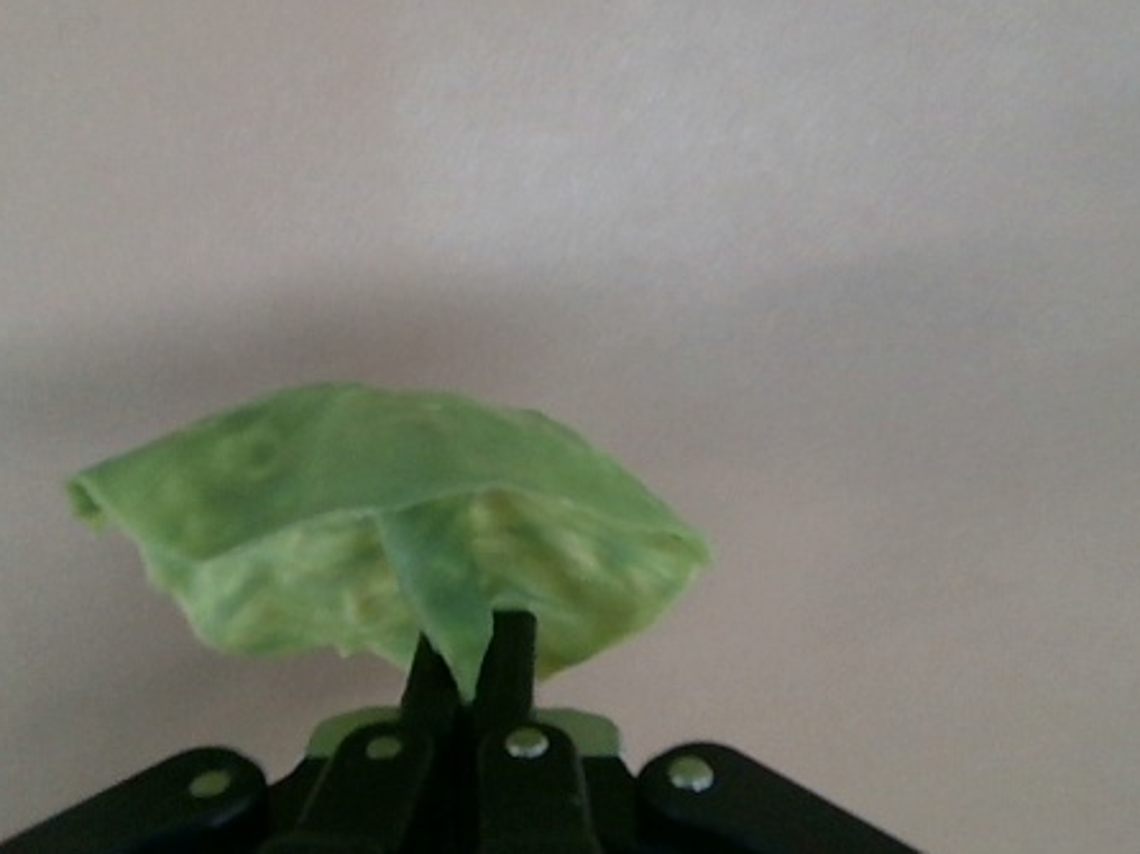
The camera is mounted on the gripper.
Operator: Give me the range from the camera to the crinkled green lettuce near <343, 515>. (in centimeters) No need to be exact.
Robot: Looks like 14 cm.
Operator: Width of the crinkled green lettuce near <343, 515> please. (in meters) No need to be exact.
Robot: I'd estimate 0.04 m.
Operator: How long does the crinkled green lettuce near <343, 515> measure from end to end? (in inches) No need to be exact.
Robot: Around 4 in long.
